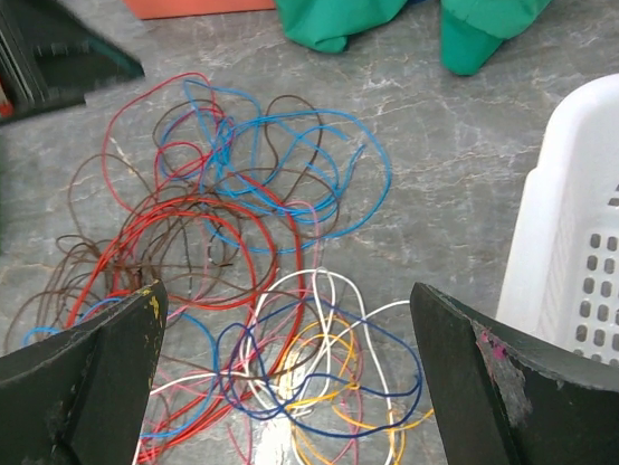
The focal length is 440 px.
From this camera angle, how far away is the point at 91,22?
0.56 meters

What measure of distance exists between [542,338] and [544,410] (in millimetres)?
183

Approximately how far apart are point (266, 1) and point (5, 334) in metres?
0.43

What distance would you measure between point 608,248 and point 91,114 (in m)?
0.51

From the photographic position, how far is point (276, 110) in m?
0.41

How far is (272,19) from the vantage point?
46.1cm

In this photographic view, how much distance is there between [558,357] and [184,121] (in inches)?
16.66

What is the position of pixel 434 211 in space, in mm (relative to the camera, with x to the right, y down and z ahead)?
(95, -16, 337)

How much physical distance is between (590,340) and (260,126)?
309 millimetres

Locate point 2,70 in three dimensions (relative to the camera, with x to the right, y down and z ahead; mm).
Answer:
(-161, -85, 222)

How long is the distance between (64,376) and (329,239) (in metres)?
0.28

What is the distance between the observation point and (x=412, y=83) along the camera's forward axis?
38.4 centimetres

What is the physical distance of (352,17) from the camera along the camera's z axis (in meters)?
0.39

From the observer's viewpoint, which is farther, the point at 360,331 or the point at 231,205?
the point at 231,205

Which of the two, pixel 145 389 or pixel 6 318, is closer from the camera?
pixel 145 389

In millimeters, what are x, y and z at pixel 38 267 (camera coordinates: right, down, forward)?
(-276, 36, 432)

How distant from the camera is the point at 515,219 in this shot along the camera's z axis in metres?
0.32

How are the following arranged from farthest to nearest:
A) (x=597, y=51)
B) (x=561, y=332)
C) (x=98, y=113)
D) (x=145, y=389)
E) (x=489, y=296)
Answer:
(x=98, y=113) → (x=597, y=51) → (x=489, y=296) → (x=561, y=332) → (x=145, y=389)

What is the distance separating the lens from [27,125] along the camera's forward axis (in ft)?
1.70

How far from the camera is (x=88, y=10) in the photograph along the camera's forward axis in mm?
567

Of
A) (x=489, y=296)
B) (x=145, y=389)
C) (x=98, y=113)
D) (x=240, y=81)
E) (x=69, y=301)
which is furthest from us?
(x=98, y=113)

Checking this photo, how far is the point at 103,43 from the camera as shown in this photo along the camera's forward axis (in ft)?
0.84

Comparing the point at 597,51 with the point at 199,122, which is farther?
the point at 199,122
